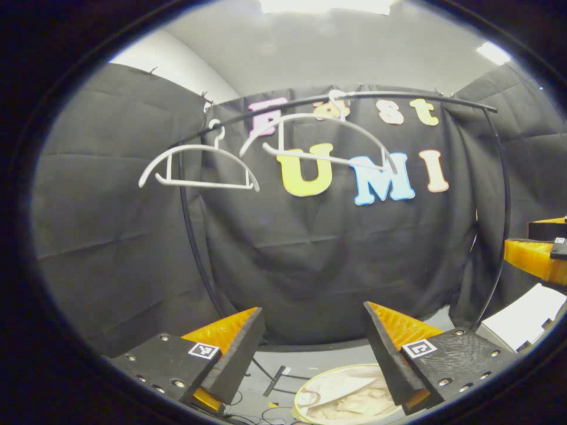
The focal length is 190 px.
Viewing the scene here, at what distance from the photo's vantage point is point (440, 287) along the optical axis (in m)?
0.843

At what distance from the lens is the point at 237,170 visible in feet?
3.693

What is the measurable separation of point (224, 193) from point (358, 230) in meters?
0.789

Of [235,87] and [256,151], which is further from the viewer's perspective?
[235,87]

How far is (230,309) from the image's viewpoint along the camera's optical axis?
1.034 m

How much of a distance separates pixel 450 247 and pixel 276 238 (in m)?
1.078

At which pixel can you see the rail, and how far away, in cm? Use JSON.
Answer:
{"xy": [360, 94], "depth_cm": 32.3}

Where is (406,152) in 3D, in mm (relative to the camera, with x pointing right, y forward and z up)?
(693, 866, 400)

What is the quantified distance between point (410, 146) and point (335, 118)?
84.9 centimetres

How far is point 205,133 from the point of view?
1.511 ft

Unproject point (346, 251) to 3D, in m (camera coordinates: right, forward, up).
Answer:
(0.330, 0.942, -0.239)

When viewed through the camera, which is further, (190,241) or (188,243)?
(188,243)

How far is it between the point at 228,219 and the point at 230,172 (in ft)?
1.066

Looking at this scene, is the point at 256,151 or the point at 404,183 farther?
the point at 256,151

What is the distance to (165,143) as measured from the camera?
0.894 meters

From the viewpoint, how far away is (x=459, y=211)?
77.2 cm

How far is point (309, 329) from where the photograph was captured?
3.250ft

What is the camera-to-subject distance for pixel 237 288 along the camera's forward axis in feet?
3.438

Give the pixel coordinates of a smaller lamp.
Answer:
(494, 54)
